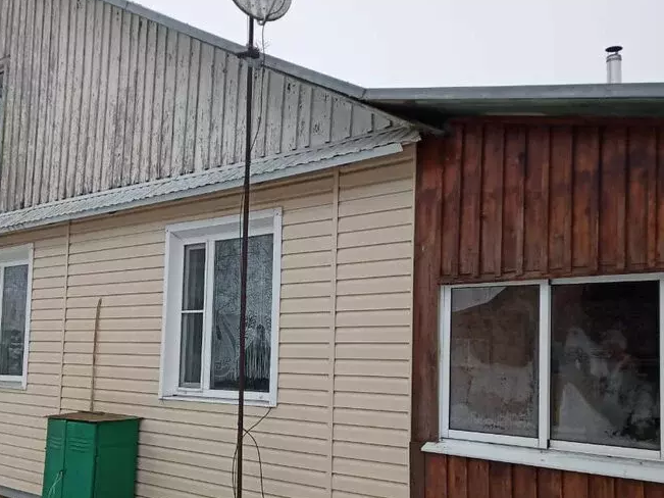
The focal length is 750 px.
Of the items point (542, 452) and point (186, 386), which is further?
point (186, 386)

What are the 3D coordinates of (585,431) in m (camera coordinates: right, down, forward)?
(1.40, 1.01, 4.13)

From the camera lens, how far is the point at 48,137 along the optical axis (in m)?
8.54

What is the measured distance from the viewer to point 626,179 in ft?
13.4

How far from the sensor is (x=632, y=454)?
12.9 ft

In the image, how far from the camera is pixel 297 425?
5427 mm

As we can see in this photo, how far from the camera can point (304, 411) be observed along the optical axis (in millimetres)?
5389

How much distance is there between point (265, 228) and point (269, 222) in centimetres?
7

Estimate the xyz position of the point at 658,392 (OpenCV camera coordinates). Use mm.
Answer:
(1696, 748, 3908)

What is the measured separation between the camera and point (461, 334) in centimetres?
469

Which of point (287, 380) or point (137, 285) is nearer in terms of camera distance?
point (287, 380)

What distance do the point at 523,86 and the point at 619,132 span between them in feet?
1.95

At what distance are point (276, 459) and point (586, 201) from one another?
2904 mm

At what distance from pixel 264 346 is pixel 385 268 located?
1.38 meters

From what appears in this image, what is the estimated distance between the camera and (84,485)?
621 centimetres

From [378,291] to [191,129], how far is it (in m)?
2.76

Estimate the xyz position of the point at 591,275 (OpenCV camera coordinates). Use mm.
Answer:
(1414, 146, 4136)

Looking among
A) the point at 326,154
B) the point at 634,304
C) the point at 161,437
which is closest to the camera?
the point at 634,304

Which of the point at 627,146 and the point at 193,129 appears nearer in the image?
the point at 627,146

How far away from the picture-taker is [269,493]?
18.1 ft

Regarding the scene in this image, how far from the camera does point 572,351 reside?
425 centimetres

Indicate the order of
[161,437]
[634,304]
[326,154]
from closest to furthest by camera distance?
[634,304], [326,154], [161,437]

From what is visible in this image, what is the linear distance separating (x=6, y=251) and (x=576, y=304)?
6984 millimetres
